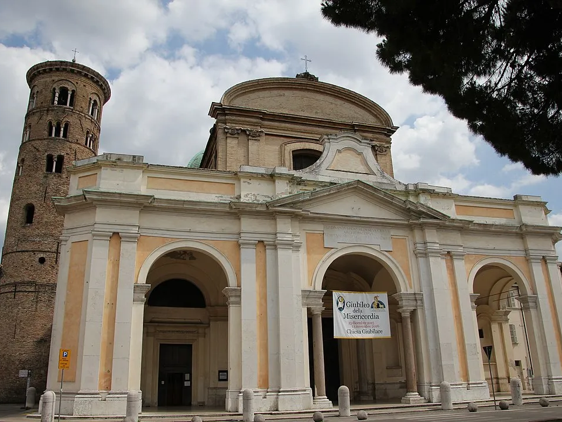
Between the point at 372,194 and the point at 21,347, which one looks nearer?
the point at 372,194

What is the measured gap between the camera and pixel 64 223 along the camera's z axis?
1661 centimetres

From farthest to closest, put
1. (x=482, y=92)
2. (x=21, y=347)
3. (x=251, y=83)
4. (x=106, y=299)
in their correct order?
1. (x=21, y=347)
2. (x=251, y=83)
3. (x=106, y=299)
4. (x=482, y=92)

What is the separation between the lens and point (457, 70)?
9.93 metres

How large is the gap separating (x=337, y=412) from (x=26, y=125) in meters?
29.3

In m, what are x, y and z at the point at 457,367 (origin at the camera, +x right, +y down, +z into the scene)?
(6.02, 5.32, 17.92)

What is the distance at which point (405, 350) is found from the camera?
59.6 ft

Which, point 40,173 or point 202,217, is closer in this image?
point 202,217

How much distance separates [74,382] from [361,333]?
9.07 meters

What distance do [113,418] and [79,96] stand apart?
1068 inches

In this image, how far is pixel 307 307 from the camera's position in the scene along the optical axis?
56.9 ft

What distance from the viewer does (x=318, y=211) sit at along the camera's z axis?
1834 centimetres

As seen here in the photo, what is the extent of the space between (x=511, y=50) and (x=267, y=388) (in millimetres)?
11410

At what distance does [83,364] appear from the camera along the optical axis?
14.7 m

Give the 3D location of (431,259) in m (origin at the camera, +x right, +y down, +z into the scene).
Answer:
(5.44, 1.75, 19.02)

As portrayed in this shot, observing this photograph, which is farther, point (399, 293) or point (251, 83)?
point (251, 83)

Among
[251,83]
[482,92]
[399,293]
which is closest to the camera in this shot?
[482,92]

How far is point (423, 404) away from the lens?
16831 mm

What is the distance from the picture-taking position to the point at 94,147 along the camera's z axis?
3637cm

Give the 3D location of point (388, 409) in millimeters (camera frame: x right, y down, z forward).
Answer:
(3333, 6153, 16274)

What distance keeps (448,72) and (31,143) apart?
30.2 m

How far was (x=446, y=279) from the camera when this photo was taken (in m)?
19.0

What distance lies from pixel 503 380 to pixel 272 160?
1373 cm
